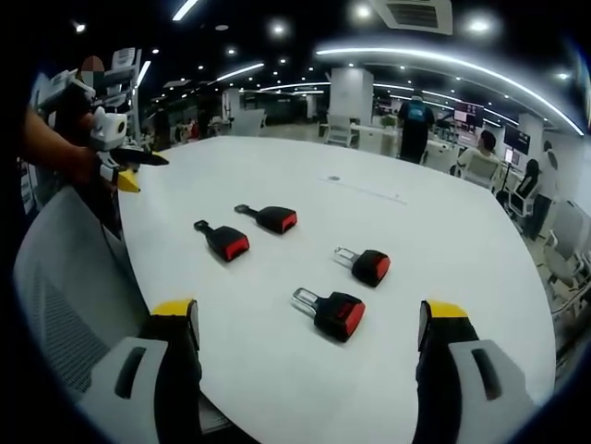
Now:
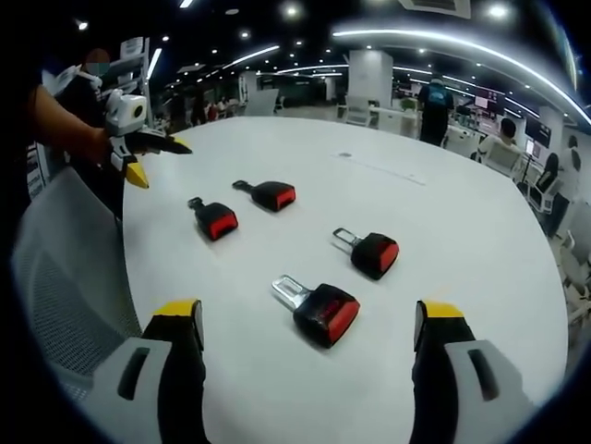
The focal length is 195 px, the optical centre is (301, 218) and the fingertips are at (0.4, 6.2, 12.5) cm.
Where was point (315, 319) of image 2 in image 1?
[332, 319]
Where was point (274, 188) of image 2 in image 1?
[278, 213]
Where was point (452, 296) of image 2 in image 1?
[448, 298]
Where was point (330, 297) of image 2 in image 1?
[342, 301]
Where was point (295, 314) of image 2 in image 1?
[315, 317]
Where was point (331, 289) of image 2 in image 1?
[341, 296]
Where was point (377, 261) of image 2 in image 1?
[374, 272]
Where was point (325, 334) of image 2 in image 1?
[343, 329]
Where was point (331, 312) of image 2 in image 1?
[345, 312]
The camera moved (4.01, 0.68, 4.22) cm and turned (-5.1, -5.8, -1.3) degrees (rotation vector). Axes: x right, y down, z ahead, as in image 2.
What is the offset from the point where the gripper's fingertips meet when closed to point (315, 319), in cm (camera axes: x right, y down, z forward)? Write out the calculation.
Same point in image 1: (332, 319)
Lens distortion: too large to triangulate
Depth by eye: about 14.7 cm
Right of the camera: about 1.2 cm
Down from the camera: about 8.3 cm
From the fingertips = (right, down, depth) - fingertips = (1.2, 8.3, 14.7) - (0.4, 6.2, 12.5) = (0.8, 2.1, 2.2) cm
Would closing now pinch that exact spot? no
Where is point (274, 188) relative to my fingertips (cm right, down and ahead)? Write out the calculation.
Same point in image 1: (278, 213)
Lens distortion: small
Corrected for the turn = (278, 213) rotated by (5.1, 5.8, 1.3) degrees = (298, 195)
Parallax in x = 298 - 274 = 24 px
Pixels from centre = 298 - 301 = -3 px
Depth = (focal length * move right - pixels from centre * move ahead) / parallax = (195 * 4.01 - (-3) * 4.22) / 24 = (781.95 - (-12.66)) / 24 = 794.61 / 24 = 33.1 cm
Right of the camera: about -4.6 cm
Down from the camera: about -5.3 cm
From the fingertips = (right, down, depth) - fingertips = (-4.6, -5.3, 33.1) - (0.4, 6.2, 12.5) = (-5.0, -11.5, 20.6) cm
Would closing now pinch that exact spot? no
